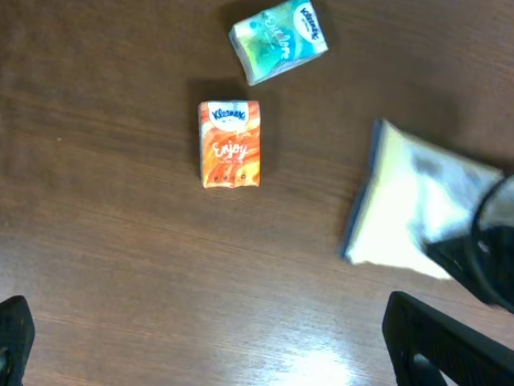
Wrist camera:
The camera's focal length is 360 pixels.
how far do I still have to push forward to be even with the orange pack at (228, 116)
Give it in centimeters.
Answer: 23.2 cm.
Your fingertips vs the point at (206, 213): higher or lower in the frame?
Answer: Lower.
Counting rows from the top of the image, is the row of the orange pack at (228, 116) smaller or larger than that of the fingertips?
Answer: Smaller.
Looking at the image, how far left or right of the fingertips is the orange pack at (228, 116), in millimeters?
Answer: Right by 14 mm.
